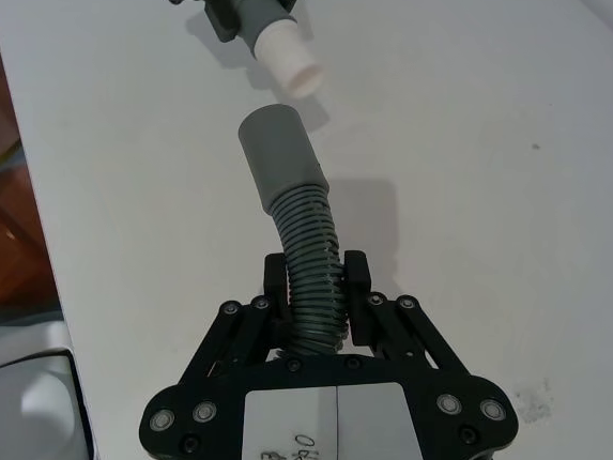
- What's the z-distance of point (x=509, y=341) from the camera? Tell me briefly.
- 221 millimetres, roughly.
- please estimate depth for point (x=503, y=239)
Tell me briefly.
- Roughly 244 millimetres.
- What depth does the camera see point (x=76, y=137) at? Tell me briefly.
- It's 268 millimetres away.
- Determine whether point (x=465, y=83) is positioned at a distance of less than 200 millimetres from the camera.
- nope
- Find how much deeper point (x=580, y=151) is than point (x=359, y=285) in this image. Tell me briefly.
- By about 117 millimetres.
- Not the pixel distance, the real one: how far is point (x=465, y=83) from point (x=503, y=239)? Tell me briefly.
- Approximately 116 millimetres.
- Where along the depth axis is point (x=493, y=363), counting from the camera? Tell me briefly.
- Roughly 216 millimetres from the viewpoint.
